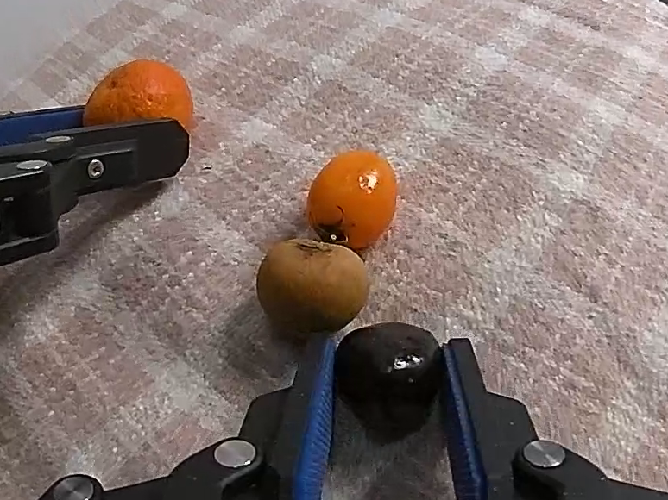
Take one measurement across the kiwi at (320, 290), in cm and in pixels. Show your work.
Physical span: about 2.8 cm
Endpoints: (256, 290), (369, 290)
Span in the image = 369 - 256 = 113 px
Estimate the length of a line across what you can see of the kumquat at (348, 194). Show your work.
Physical span: about 2.4 cm
Endpoints: (314, 179), (394, 214)
Span in the image = sqrt((394 - 314)^2 + (214 - 179)^2) = 87 px
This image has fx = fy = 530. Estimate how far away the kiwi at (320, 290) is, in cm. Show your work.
Distance from the camera = focal length * physical span / span in the image = 530 * 2.8 / 113 = 13.1 cm
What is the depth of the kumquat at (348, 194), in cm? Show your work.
Distance from the camera = focal length * physical span / span in the image = 530 * 2.4 / 87 = 14.6 cm
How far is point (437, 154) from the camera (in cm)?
16.9
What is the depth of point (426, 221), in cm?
15.4
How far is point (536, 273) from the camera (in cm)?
14.1
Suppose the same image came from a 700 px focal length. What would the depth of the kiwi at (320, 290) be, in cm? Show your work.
Distance from the camera = focal length * physical span / span in the image = 700 * 2.8 / 113 = 17.3 cm
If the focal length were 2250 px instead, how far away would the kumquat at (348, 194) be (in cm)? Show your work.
Distance from the camera = focal length * physical span / span in the image = 2250 * 2.4 / 87 = 62.1 cm
